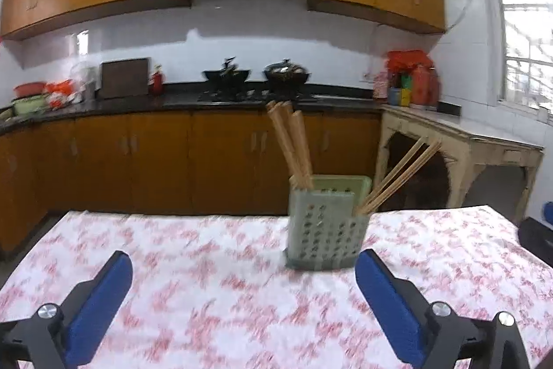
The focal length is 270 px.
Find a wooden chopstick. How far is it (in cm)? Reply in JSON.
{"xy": [372, 206], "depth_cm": 38.0}
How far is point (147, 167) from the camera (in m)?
1.580
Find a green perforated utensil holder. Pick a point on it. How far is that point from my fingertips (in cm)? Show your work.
Where the fingertips would meet: at (244, 249), depth ≈ 13.1 cm
Green perforated utensil holder: at (325, 238), depth ≈ 39.8 cm
Ahead = object depth - fingertip depth = 39.8 - 13.1 = 26.7 cm
Right of the fingertips ≈ 12.4 cm
Down from the fingertips ≈ 5.6 cm
Straight-line distance = √(ahead² + right² + down²) = √(26.7² + 12.4² + 5.6²) = 30.0 cm
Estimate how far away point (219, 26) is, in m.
1.809
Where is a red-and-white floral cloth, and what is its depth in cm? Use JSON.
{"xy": [227, 355], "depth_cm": 27.3}
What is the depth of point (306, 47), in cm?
189.9
